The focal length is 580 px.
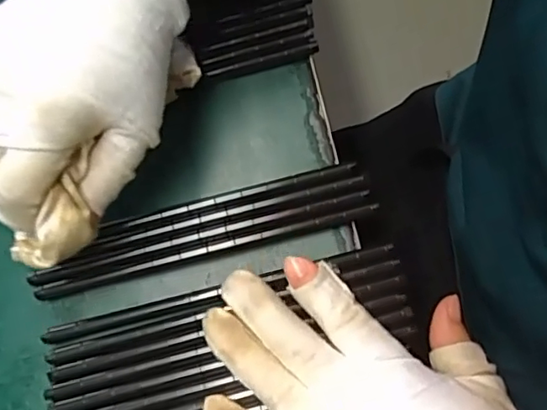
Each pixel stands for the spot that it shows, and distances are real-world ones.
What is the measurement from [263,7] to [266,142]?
78mm

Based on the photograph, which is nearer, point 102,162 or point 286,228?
point 102,162

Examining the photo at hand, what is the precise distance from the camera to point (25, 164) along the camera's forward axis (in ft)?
0.75

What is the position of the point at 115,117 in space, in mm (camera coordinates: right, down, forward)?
(-66, -36, 241)

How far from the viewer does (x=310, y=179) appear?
291 millimetres

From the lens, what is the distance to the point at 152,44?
25.0 cm

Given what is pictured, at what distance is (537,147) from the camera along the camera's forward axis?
0.867 ft

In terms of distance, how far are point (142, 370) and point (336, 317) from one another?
9.6 centimetres

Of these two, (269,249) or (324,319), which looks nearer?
(324,319)

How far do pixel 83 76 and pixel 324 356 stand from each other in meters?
0.15

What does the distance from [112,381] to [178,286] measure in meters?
0.05

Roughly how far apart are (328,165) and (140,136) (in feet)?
0.32

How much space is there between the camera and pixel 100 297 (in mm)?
287

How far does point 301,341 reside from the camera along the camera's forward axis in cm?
25.0

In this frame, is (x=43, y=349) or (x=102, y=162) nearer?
(x=102, y=162)

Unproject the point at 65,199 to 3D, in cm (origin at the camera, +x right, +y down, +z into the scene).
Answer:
(-8.7, -0.2, 24.5)

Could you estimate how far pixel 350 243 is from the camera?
286 millimetres

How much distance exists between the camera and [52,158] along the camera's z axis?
0.23 meters

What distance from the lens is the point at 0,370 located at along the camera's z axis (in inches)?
11.19

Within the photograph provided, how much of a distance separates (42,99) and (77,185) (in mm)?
41

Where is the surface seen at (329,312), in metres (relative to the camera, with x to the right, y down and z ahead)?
(0.025, 0.048, 0.255)
